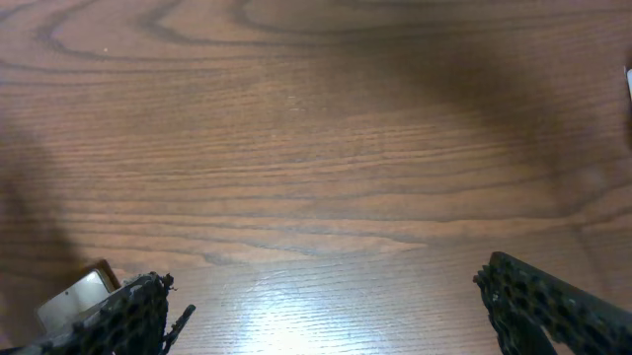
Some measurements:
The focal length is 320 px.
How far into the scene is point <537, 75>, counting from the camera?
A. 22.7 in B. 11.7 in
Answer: B
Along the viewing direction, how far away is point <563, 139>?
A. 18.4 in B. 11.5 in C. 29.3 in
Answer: B
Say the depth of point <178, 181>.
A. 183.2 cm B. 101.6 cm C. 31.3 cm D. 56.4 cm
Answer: C
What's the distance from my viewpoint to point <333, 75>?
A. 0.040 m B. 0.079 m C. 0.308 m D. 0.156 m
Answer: C
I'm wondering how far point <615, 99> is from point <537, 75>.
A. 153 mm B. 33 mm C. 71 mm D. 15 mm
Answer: C
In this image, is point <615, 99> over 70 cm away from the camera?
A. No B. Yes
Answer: A
